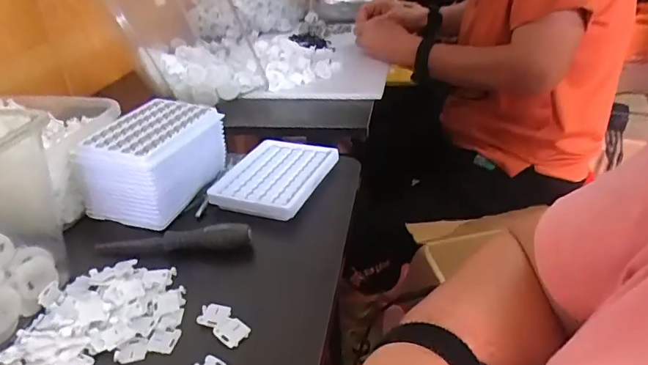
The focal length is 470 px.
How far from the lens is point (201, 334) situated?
1.140 feet

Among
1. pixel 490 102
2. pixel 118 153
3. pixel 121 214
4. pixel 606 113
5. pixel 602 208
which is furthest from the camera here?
pixel 606 113

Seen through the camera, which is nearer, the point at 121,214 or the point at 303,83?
the point at 121,214

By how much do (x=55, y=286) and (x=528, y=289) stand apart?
355mm

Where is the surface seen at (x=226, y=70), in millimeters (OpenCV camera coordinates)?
(-143, -163, 686)

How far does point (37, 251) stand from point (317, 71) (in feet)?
1.703

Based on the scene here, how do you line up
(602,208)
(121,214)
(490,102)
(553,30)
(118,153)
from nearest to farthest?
1. (602,208)
2. (118,153)
3. (121,214)
4. (553,30)
5. (490,102)

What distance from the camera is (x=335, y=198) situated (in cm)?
52.3

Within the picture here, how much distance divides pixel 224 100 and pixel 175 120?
0.225m

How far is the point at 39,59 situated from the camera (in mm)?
753

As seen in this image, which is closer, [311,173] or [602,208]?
[602,208]

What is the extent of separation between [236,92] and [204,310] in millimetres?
422

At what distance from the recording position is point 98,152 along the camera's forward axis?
1.436ft

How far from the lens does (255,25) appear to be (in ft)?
3.499

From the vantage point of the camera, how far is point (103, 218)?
48.4 cm

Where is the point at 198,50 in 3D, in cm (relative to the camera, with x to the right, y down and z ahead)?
(-22.6, -23.7, 84.8)

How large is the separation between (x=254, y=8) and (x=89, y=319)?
835 millimetres

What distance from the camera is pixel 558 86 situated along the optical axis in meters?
0.754

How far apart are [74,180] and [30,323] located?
0.154 meters

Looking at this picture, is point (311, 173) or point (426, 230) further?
point (426, 230)

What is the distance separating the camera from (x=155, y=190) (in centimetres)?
43.6

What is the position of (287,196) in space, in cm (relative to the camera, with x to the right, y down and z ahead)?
(-3.7, 1.4, 47.4)

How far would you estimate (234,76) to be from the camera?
693 millimetres
